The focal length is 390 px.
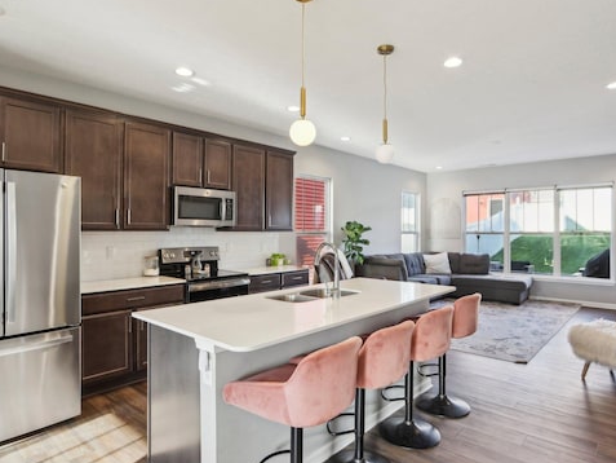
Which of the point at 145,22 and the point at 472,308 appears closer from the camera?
the point at 145,22

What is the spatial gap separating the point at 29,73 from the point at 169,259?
82.4 inches

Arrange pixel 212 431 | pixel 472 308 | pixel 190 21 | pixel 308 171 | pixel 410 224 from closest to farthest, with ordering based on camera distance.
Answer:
pixel 212 431 < pixel 190 21 < pixel 472 308 < pixel 308 171 < pixel 410 224

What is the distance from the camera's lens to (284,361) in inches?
87.8

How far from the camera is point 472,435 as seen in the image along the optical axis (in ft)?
8.84

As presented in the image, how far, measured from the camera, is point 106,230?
11.9 ft

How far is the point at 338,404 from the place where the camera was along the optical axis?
180 cm

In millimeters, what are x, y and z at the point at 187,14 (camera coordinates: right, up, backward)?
(-757, 1366, -2446)

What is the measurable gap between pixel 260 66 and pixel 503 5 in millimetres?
1815

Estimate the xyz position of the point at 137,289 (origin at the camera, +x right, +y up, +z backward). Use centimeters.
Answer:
(-152, -51, -350)

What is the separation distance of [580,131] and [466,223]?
369 centimetres

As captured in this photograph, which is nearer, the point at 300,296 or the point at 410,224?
the point at 300,296

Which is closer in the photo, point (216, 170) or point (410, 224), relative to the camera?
point (216, 170)

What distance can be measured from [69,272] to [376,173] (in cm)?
571

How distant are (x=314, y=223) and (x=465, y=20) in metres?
4.06

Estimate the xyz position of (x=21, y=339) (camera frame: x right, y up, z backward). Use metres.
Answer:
(-1.99, -0.75, -2.73)

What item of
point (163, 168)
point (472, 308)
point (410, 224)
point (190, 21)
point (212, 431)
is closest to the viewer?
point (212, 431)

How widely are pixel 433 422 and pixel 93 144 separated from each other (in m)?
3.65

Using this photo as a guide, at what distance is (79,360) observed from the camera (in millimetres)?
3001

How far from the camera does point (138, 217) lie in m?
3.83

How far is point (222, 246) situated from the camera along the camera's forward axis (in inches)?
192

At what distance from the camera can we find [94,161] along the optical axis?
3.52 meters

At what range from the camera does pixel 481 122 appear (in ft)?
15.9
